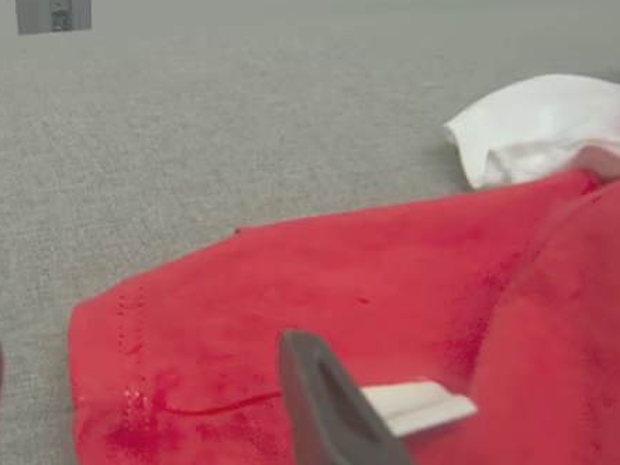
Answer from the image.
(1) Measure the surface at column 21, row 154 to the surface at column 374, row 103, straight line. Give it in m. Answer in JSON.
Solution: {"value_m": 0.144}
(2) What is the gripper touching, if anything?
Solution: Apparently the red cloth
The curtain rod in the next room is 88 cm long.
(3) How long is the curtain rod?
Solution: The curtain rod is 88 cm long.
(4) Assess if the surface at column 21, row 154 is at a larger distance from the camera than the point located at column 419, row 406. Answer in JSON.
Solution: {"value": true}
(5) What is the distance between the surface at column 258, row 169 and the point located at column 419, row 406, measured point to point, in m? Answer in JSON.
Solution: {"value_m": 0.126}
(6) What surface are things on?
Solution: They are on a grey, fabric-like surface.
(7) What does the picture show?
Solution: A red cloth lies on a grey fabric surface with a white cloth-like item behind it, and a dark, blurry gripper finger is in the foreground.
